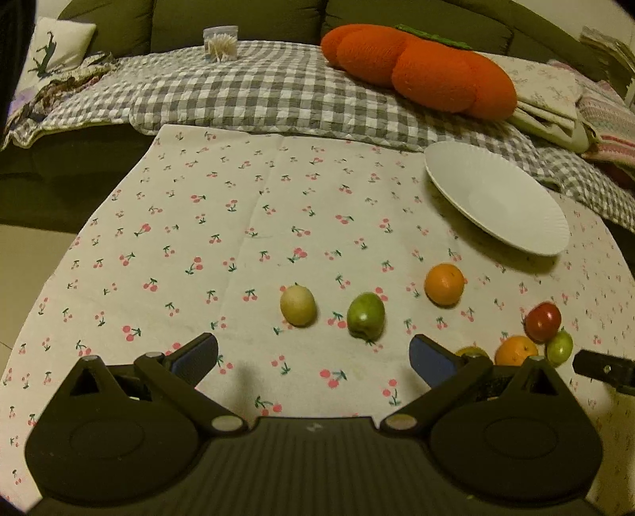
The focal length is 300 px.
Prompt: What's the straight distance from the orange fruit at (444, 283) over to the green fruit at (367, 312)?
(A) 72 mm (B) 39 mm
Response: (A) 72 mm

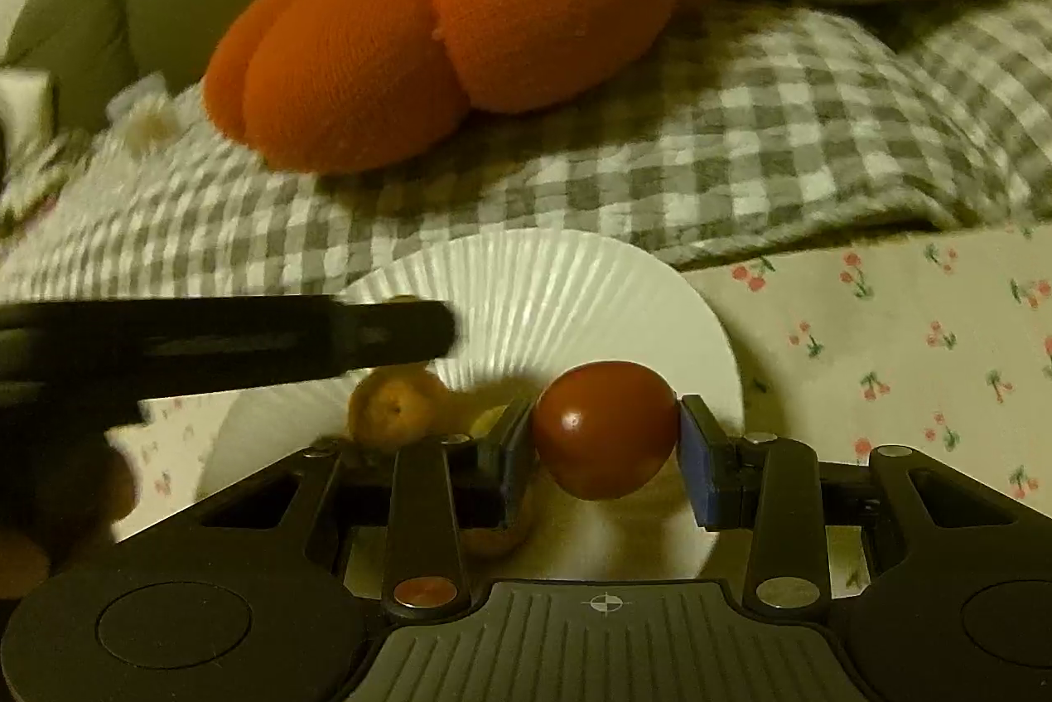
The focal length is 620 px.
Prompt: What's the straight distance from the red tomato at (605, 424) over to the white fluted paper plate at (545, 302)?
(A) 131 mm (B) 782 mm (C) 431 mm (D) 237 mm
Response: (A) 131 mm

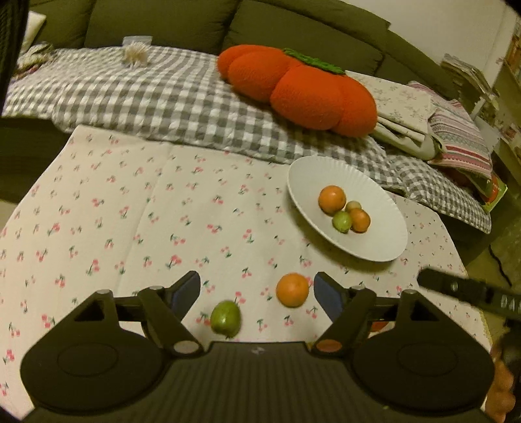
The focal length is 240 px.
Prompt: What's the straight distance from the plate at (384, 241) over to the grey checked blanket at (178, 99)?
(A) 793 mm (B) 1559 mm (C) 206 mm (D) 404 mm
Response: (D) 404 mm

